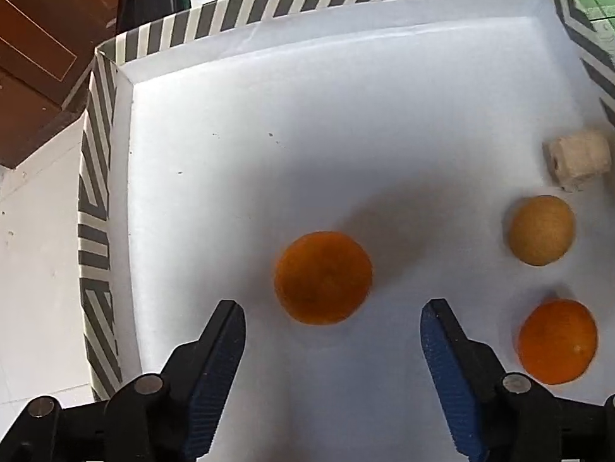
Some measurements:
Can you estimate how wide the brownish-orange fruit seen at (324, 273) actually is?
1.3 in
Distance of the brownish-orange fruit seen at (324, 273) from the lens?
4.8 in
